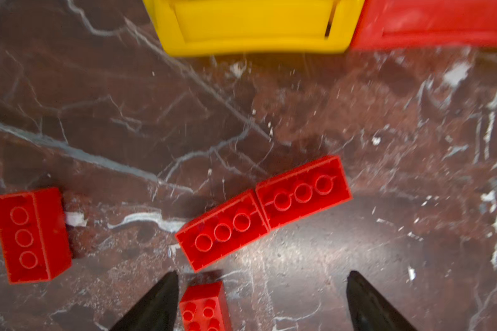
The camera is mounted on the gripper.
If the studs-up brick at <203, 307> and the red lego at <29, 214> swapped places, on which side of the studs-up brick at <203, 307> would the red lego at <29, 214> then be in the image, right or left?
Right
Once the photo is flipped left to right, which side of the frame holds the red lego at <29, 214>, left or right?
Right
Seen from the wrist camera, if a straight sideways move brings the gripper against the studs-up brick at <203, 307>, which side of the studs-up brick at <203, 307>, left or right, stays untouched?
Left
